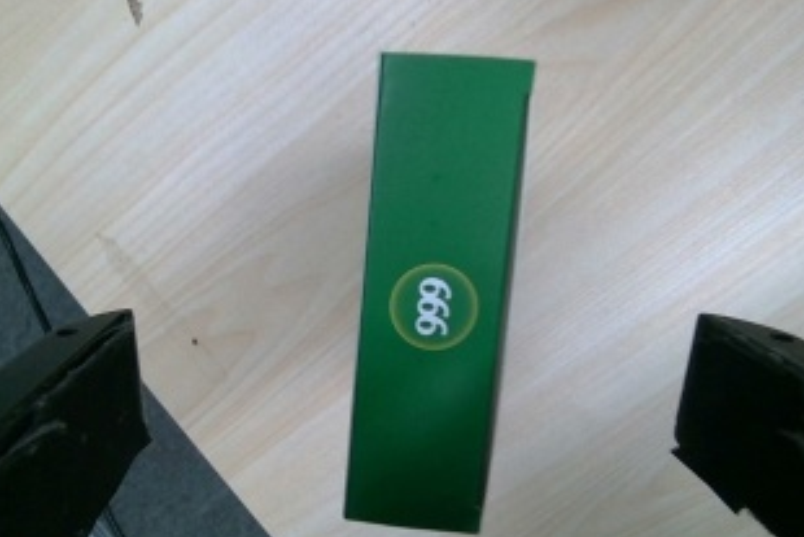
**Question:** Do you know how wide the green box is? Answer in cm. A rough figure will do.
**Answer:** 3

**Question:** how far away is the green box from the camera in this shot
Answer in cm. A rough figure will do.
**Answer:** 10

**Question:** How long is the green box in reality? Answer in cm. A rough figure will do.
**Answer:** 9

